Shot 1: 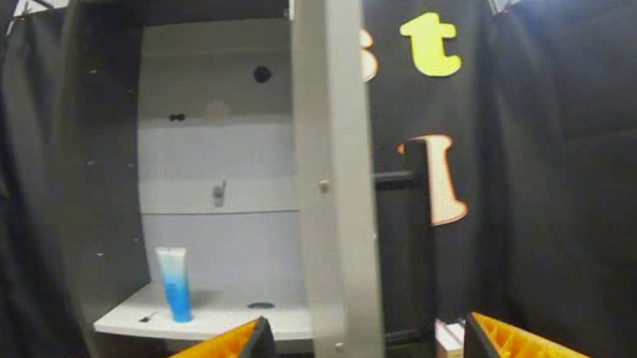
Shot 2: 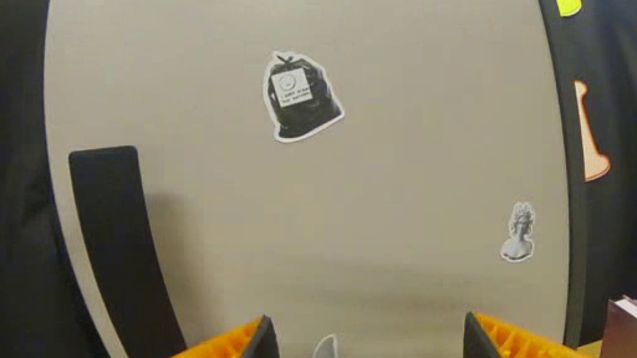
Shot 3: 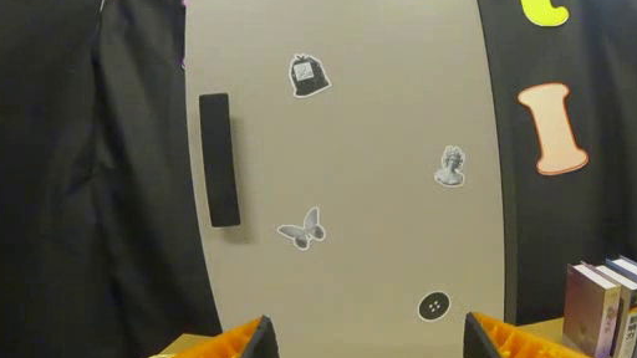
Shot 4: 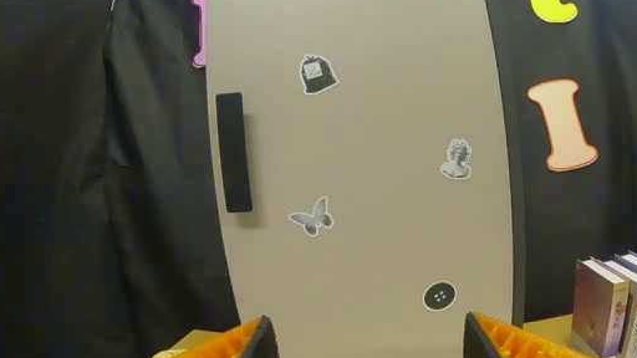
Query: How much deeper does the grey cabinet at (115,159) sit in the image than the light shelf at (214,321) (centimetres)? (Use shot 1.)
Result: 10.7 centimetres
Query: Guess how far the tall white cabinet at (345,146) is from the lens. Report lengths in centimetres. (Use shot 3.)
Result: 39.2 centimetres
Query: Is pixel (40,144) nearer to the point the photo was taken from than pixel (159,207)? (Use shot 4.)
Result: yes
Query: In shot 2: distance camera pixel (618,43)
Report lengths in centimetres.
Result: 89.0 centimetres
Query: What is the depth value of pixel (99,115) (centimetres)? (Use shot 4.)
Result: 120.9 centimetres
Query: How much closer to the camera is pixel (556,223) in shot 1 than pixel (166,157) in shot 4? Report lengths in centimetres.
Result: 20.1 centimetres
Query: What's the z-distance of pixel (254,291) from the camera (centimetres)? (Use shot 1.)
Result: 72.0 centimetres
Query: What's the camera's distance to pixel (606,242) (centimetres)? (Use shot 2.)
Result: 89.8 centimetres
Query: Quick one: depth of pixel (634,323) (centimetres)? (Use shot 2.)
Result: 42.7 centimetres
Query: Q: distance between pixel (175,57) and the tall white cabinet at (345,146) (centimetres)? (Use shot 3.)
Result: 97.5 centimetres
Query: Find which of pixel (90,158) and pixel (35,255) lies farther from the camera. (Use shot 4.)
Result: pixel (90,158)
